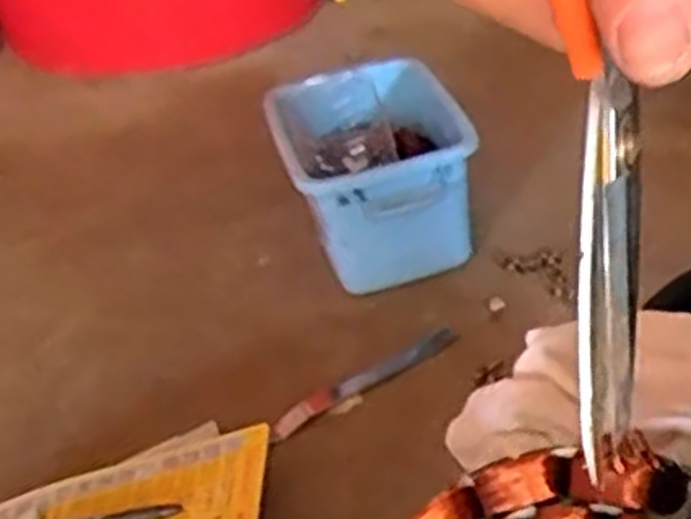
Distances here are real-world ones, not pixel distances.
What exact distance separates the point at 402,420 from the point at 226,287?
0.30 metres

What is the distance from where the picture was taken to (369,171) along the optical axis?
3.288 ft

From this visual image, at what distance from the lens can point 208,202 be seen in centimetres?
133.1

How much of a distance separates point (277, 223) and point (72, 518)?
57.3cm

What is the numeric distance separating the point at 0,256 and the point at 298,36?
0.63 meters

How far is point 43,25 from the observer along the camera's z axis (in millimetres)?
1812

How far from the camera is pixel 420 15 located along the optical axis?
5.527 ft

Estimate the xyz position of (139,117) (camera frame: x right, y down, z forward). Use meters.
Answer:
(-0.294, -0.208, 1.554)

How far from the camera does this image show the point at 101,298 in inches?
45.09

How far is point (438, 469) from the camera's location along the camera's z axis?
910 millimetres

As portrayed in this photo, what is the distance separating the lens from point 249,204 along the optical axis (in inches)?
51.90

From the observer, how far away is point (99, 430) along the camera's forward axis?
981 mm

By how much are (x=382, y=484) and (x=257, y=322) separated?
0.26 m

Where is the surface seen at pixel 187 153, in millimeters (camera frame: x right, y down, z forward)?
(-213, -149, 1471)

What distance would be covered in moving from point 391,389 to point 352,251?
171mm

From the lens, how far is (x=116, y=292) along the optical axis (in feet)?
3.78

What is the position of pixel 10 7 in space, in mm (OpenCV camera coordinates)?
(-549, -425, 1819)

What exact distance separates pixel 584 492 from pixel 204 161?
3.990 feet
